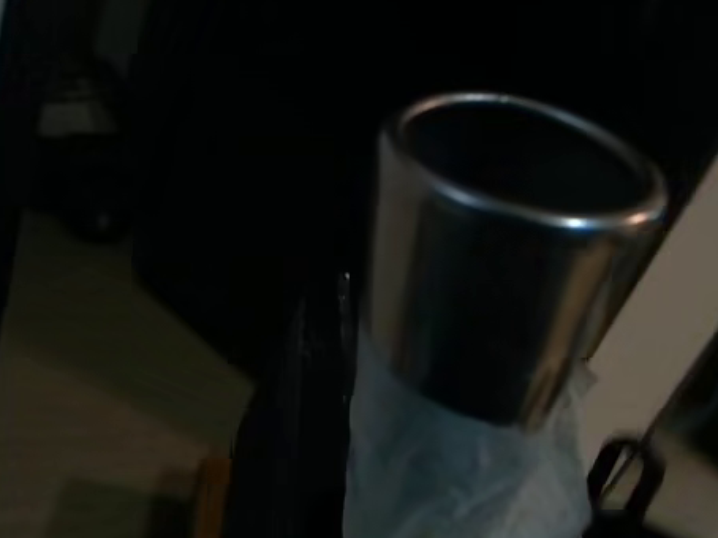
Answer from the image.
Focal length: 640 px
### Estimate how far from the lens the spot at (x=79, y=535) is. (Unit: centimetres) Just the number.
81.3

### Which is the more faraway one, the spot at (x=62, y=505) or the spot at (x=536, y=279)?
spot at (x=62, y=505)

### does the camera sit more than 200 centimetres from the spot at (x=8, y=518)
No

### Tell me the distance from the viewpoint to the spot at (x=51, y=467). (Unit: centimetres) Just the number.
87.0

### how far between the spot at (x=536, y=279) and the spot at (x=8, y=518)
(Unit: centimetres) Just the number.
91.6

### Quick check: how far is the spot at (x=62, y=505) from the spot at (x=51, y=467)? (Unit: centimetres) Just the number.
6.3

